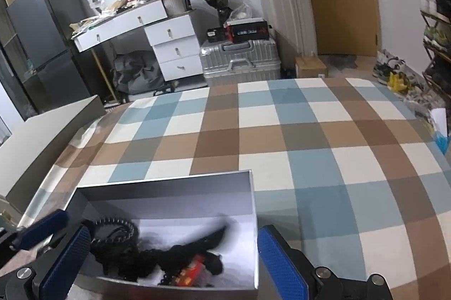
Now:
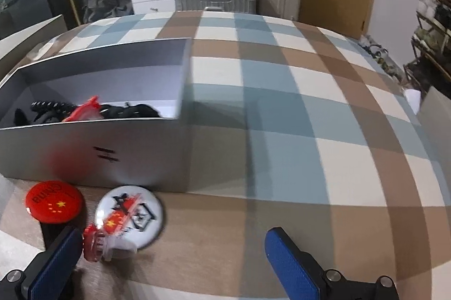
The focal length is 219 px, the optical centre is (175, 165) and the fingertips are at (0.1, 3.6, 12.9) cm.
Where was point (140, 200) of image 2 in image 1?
out of view
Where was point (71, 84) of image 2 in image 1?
[134, 204]
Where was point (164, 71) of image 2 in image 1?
[227, 197]
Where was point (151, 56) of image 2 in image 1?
[214, 186]
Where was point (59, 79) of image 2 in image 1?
[122, 200]
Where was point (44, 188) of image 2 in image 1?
out of view
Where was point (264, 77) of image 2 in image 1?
[311, 171]
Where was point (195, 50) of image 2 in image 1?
[243, 146]
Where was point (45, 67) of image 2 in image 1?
[106, 190]
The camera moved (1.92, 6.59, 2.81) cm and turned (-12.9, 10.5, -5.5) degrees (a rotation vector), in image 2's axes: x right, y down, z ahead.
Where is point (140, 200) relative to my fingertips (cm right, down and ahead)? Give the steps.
Same point in image 1: out of view, so can't triangulate
Depth: about 13.6 cm
Right of the camera = (x - centre x) * depth / focal length = (140 - 175) * 13.6 / 219 = -2.2 cm
Down from the camera = (y - centre y) * depth / focal length = (200 - 165) * 13.6 / 219 = 2.2 cm
From the fingertips = (right, down, depth) - fingertips = (-2.2, 2.2, 13.6) - (0.1, 3.6, 12.9) = (-2.3, -1.4, 0.7) cm
Between the fingers? maybe
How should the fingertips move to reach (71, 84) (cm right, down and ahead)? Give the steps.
Same point in image 1: (134, 204)
Lens distortion: too large to triangulate
Depth: about 19.0 cm
Right of the camera: about -10.3 cm
Down from the camera: about -8.0 cm
From the fingertips = (right, down, depth) - fingertips = (-10.3, -8.0, 19.0) - (0.1, 3.6, 12.9) = (-10.4, -11.6, 6.1) cm
Between the fingers? no
